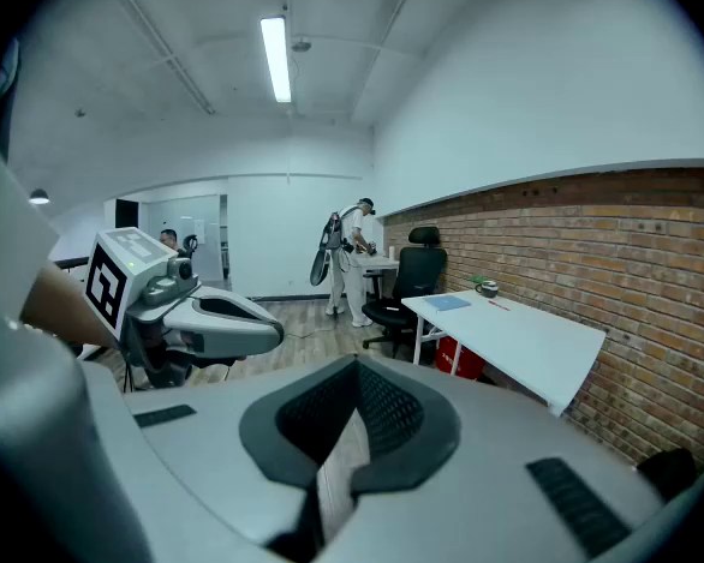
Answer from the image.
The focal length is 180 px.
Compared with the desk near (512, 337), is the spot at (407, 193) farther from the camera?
Yes

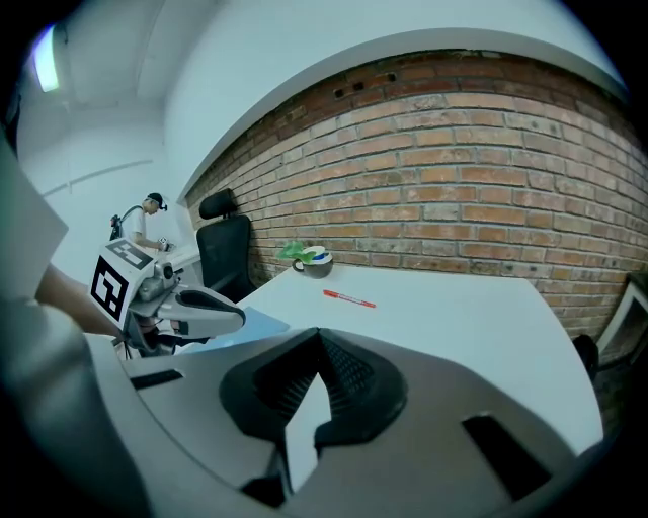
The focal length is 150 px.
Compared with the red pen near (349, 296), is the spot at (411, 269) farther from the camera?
Yes

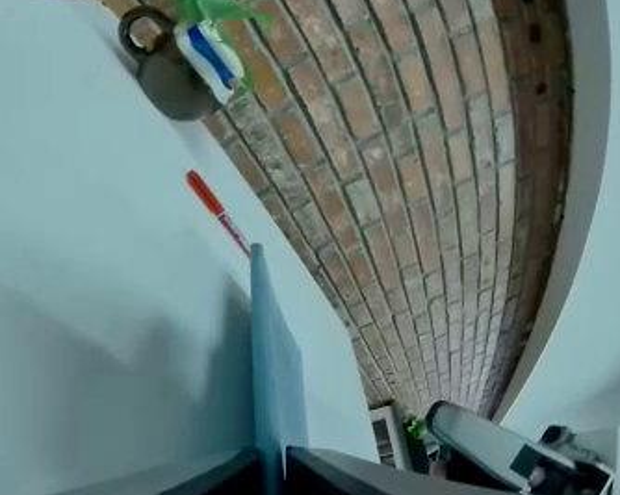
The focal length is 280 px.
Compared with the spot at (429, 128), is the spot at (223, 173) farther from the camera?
No

